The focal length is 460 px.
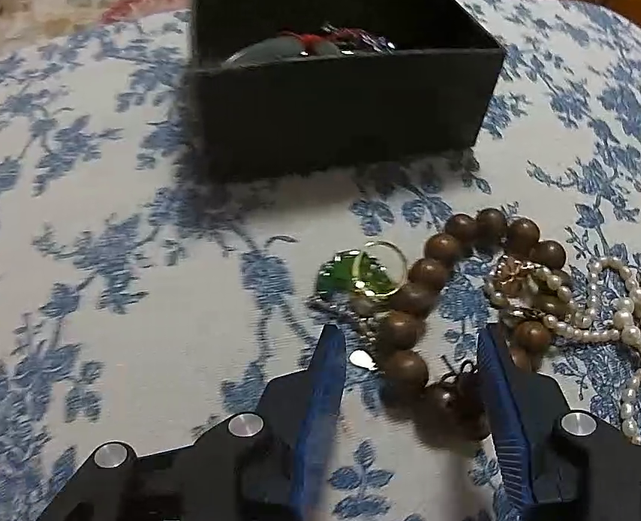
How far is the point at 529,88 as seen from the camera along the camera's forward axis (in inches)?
9.89

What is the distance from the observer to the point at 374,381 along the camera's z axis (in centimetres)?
14.5

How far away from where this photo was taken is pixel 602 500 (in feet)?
0.175

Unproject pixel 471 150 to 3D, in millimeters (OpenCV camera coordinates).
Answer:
(73, -54, 213)

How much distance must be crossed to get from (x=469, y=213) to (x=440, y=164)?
31 millimetres

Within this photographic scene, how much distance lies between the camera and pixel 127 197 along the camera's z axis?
18.8cm

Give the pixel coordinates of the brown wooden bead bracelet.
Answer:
(414,282)

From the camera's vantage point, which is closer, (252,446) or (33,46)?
(252,446)

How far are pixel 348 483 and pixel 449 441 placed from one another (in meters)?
0.034

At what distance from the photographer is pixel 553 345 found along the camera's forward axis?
0.496ft

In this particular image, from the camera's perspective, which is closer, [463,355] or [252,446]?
[252,446]

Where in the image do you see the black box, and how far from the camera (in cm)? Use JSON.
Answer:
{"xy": [339, 102], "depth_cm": 17.0}

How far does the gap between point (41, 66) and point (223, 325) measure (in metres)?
0.238

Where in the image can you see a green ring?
[362,276]

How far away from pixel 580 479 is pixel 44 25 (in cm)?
119.6

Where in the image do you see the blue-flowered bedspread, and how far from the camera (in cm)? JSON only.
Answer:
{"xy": [39, 237], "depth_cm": 17.3}

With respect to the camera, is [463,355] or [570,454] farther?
[463,355]

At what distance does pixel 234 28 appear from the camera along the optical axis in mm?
245

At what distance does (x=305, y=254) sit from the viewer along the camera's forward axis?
17.4 centimetres

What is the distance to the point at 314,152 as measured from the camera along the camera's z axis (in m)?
0.189

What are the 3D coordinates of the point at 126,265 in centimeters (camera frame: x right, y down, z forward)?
(-7.6, 0.3, 16.8)
